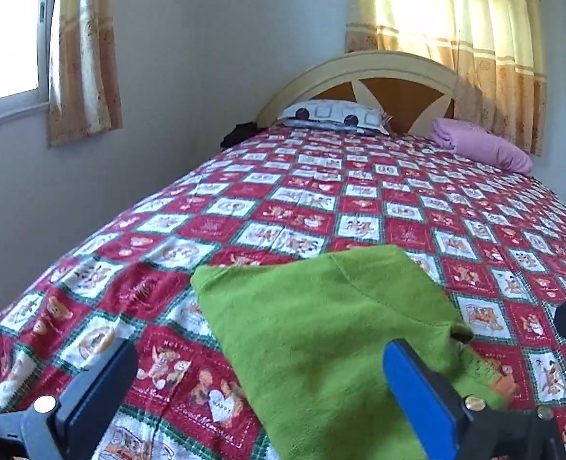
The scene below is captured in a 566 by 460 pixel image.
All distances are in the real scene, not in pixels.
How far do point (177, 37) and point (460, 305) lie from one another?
2066 mm

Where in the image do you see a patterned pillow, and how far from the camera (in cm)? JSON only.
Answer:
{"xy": [334, 115], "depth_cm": 150.1}

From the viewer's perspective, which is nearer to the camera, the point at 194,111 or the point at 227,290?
the point at 227,290

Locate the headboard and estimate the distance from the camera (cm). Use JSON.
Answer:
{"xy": [387, 72], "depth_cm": 159.8}

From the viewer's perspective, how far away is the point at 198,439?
0.182 metres

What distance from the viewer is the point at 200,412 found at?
20.5 cm

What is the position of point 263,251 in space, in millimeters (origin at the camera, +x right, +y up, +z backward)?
(-28, -31, -430)

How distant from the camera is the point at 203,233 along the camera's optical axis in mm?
473

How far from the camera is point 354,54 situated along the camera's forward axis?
160.4 centimetres

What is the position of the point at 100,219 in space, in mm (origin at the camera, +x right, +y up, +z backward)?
(-904, 69, -1271)

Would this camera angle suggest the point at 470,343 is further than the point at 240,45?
No

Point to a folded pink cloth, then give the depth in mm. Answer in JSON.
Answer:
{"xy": [483, 144], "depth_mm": 1203}

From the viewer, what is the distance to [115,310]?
0.295 m

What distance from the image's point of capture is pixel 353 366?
0.207m

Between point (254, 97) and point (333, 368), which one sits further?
point (254, 97)

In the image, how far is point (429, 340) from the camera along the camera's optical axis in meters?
0.223

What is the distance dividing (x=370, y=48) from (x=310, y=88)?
49.4 cm

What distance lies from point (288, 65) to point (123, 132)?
1148 mm

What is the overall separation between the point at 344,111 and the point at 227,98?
0.920m

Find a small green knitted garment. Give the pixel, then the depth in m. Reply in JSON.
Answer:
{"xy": [315, 361], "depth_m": 0.208}

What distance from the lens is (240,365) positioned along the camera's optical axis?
0.212m
